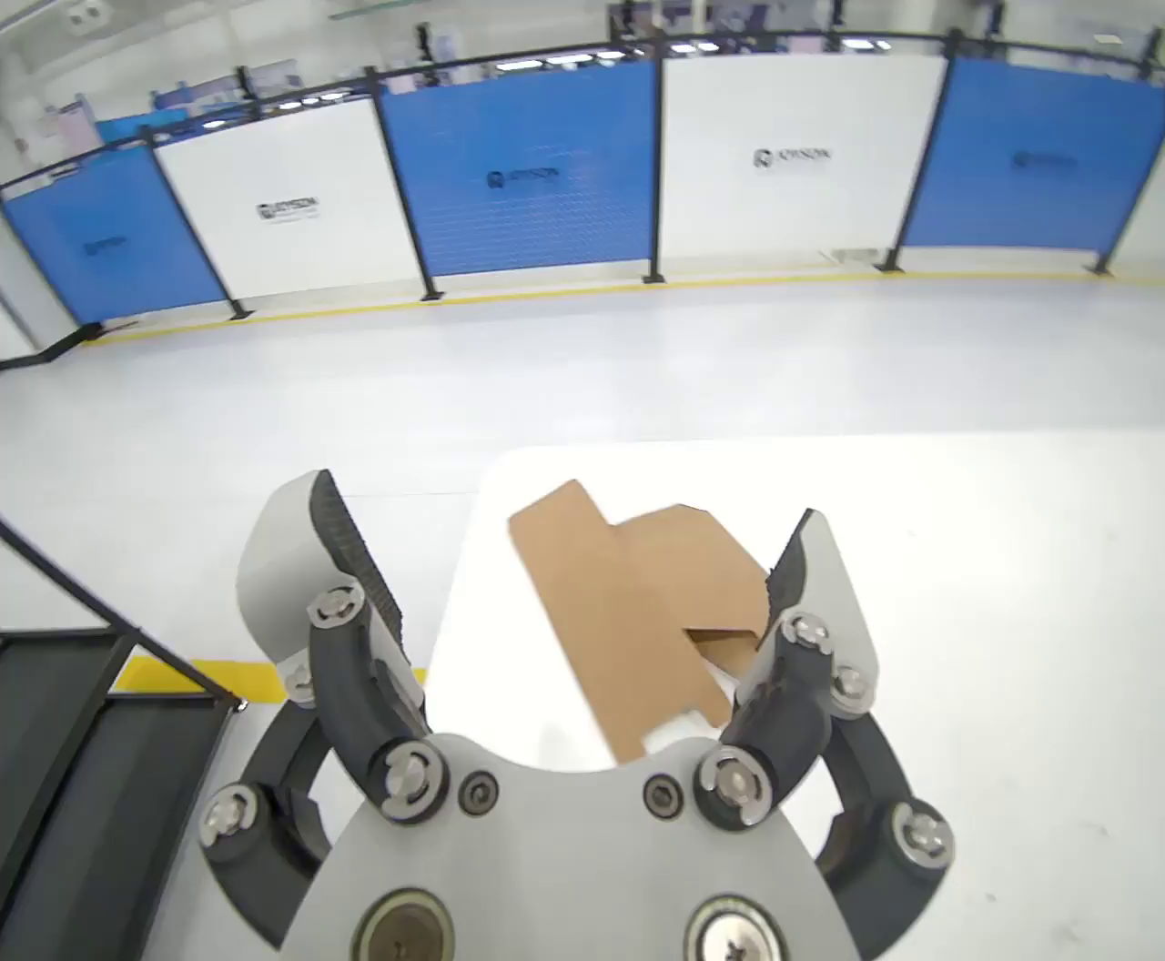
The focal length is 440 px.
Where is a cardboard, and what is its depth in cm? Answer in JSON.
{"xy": [637, 665], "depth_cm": 30.5}
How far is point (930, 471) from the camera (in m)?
0.414
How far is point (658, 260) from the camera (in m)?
2.376
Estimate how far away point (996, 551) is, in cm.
34.5
